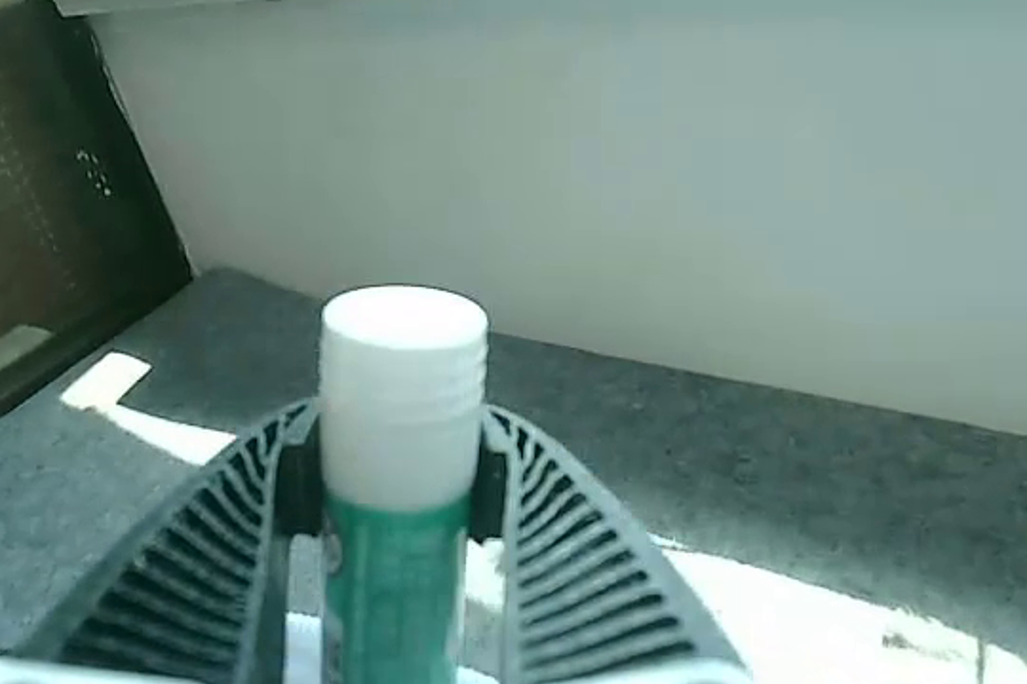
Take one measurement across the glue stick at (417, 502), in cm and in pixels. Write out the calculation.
Actual size ≈ 1.9 cm
Opposite edges: (325, 500), (468, 504)
Size in the image = √((468 - 325)² + (504 - 500)²) = 143 px
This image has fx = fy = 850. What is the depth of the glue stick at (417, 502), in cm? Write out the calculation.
Depth = focal length × actual size / size in the image = 850 × 1.9 / 143 = 11.3 cm
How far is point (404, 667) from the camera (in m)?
0.12
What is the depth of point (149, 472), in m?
0.55
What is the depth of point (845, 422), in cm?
44.3
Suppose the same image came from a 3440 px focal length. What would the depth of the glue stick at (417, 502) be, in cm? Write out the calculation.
Depth = focal length × actual size / size in the image = 3440 × 1.9 / 143 = 45.7 cm
